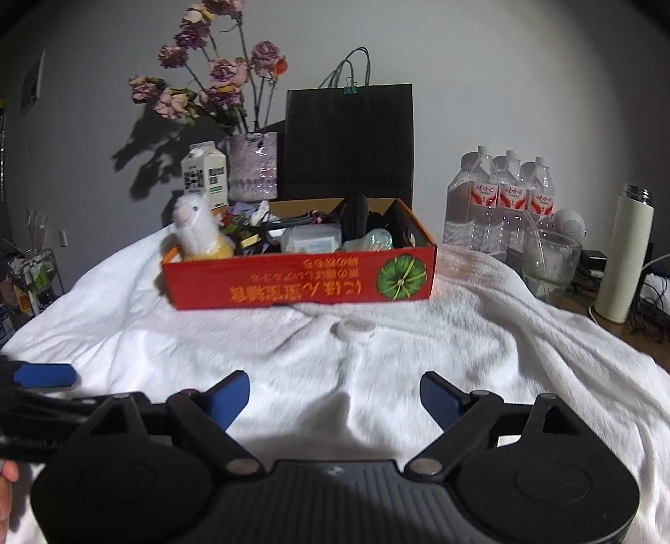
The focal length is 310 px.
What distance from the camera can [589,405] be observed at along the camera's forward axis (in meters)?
0.158

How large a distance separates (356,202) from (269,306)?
0.174 metres

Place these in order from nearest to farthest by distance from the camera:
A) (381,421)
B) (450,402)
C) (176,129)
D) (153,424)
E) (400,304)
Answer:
1. (153,424)
2. (450,402)
3. (381,421)
4. (400,304)
5. (176,129)

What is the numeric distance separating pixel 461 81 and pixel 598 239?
45.4cm

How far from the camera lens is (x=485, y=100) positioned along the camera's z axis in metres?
0.475

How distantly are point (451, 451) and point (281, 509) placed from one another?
3.9 cm

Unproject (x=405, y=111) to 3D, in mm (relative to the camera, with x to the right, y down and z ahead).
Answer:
(118, -322, 448)

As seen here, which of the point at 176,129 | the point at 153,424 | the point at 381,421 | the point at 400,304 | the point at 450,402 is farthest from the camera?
the point at 176,129

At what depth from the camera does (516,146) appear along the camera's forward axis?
0.495m

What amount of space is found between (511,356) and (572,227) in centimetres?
43.2

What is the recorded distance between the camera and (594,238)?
0.507 m

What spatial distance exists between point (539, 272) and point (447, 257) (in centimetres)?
13.4

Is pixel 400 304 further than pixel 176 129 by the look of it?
No

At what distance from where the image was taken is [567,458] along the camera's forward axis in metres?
0.048

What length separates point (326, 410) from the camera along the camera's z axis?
20.2 centimetres

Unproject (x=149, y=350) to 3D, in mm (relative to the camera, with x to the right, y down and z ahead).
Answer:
(-174, 45, 250)

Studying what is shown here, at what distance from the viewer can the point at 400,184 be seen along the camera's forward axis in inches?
19.95

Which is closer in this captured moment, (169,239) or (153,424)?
(153,424)

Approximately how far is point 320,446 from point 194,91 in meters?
0.699

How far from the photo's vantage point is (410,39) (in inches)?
17.98

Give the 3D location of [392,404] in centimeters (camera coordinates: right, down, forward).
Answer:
(3.9, 7.2, 20.9)

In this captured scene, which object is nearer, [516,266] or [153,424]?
[153,424]

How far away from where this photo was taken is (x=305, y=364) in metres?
0.248
